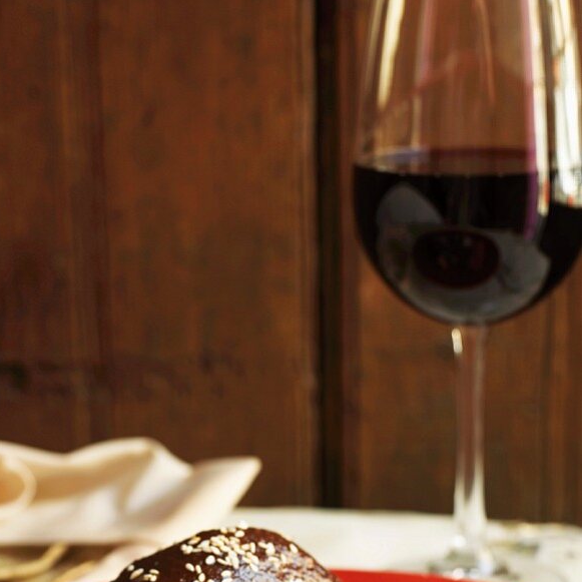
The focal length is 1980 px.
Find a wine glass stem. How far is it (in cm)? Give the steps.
Location: (470, 452)
Edges: (470, 327), (472, 573)
Size in the image = sqrt((472 - 470)**2 + (573 - 327)**2) = 246 px
True size ~ 10.5 cm
Distance from the camera = focal length * true size / size in the image = 1980 * 10.5 / 246 = 84.5 cm
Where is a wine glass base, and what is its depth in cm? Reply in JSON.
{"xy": [497, 573], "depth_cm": 84.4}
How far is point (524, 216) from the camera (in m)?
0.78
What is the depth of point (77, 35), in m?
1.16
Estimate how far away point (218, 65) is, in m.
1.14
